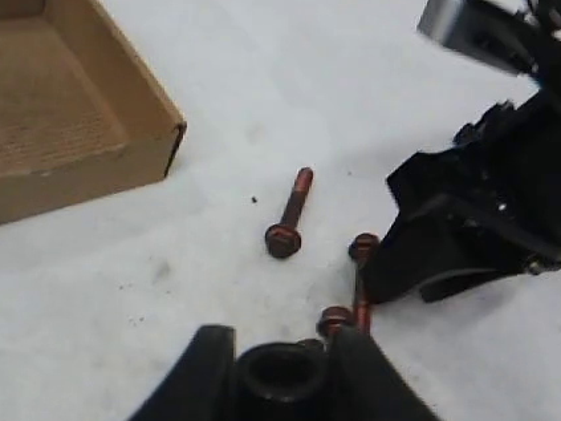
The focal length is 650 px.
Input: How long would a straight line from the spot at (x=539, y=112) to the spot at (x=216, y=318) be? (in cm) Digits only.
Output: 17.0
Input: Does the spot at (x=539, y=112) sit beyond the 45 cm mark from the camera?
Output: no
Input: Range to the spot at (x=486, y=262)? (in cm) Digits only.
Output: 30.5
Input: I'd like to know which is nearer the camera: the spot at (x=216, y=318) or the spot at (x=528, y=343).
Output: spot at (x=216, y=318)
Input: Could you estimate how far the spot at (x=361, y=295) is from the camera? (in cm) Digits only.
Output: 34.0
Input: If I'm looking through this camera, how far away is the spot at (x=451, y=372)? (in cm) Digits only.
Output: 33.7
